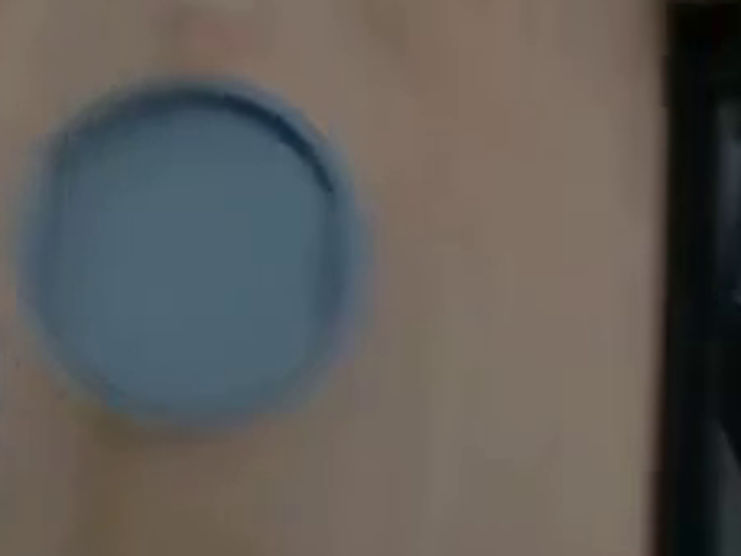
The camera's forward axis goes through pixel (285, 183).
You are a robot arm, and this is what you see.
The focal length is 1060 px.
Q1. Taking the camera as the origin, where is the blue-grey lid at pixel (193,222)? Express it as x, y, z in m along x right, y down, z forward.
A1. -0.017, 0.008, 0.201

